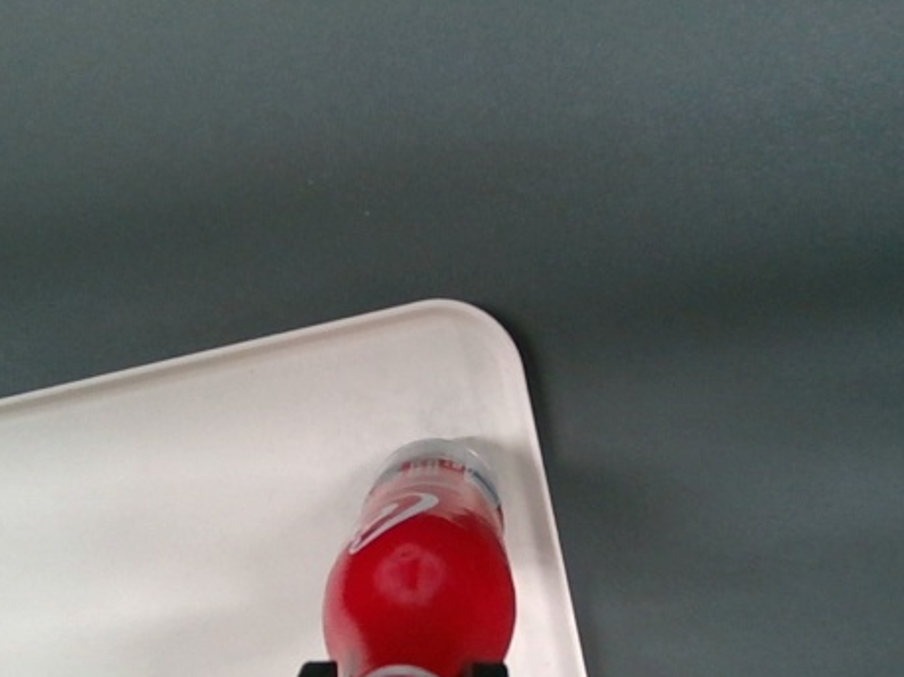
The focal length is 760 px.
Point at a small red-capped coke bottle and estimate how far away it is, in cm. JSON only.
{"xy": [421, 593], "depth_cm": 17.2}
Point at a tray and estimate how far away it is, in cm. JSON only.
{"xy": [62, 581], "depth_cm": 33.8}
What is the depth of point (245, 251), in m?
0.32
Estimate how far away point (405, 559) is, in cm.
18.0
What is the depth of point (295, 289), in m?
0.32
